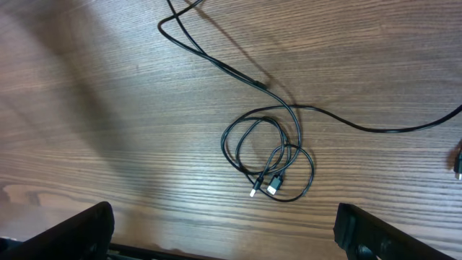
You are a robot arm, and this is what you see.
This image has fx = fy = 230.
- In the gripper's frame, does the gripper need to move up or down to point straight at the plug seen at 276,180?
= down
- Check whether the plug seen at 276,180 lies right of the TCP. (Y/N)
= Y.
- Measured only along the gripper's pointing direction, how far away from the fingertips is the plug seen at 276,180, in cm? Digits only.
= 19.4
